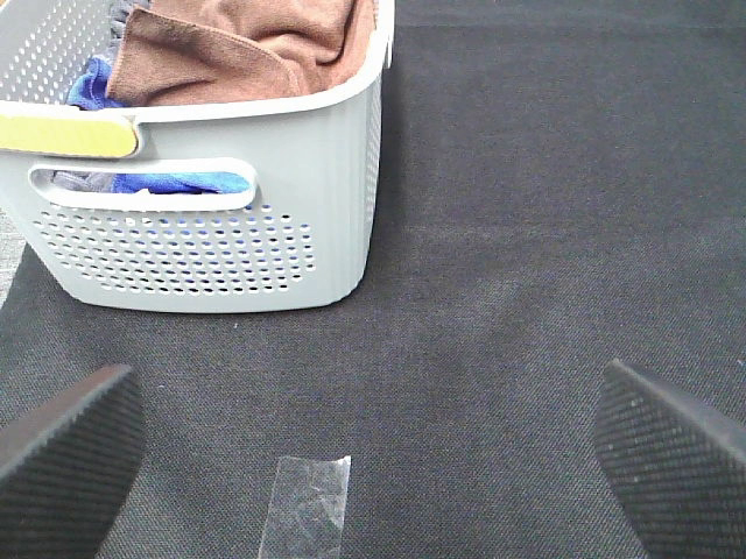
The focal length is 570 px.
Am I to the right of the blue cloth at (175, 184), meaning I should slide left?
yes
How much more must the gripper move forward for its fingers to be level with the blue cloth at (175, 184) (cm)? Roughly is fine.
about 29 cm
